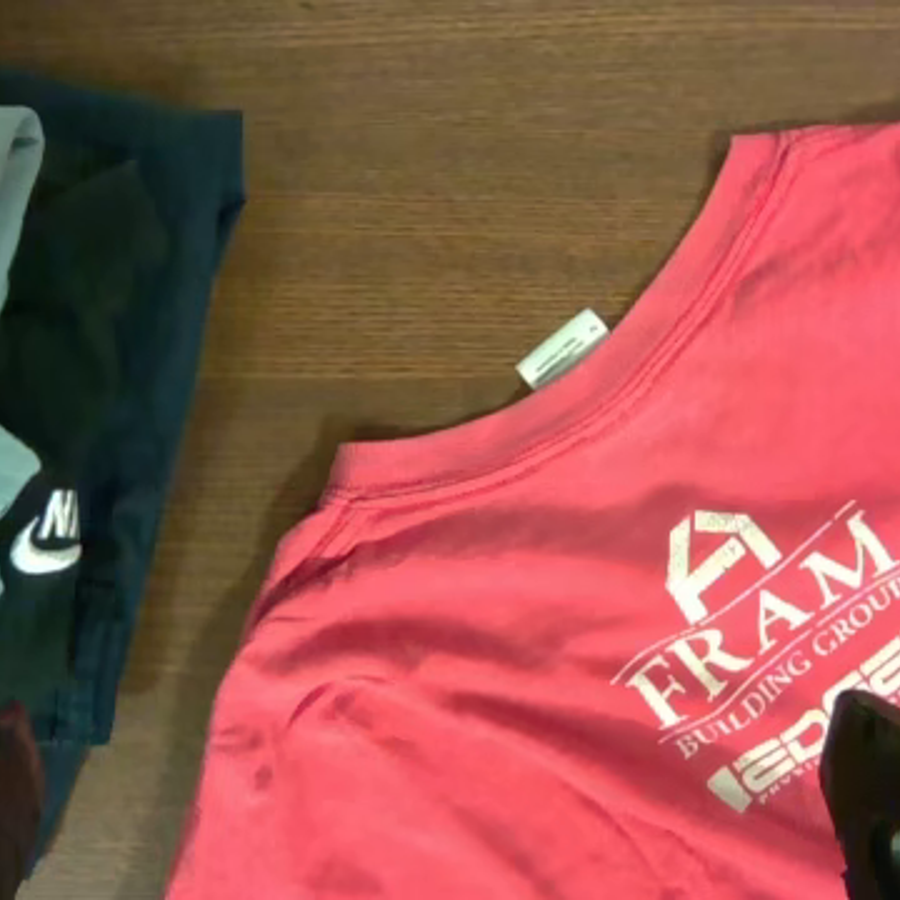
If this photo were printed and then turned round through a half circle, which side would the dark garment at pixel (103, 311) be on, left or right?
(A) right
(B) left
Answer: (A) right
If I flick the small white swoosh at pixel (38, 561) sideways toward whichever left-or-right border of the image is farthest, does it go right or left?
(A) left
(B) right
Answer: (B) right
